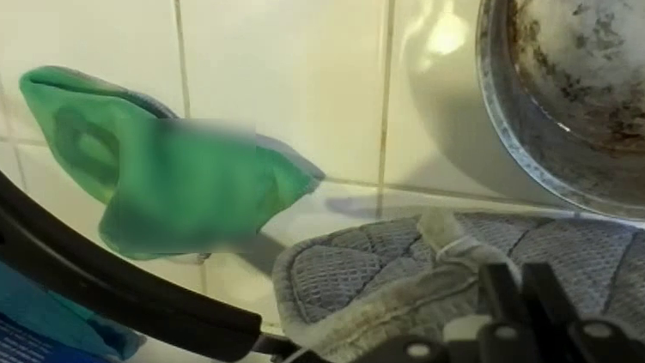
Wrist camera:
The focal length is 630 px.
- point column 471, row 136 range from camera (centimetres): 34
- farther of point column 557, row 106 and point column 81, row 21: point column 81, row 21
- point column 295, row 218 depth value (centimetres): 39
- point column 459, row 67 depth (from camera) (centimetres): 33
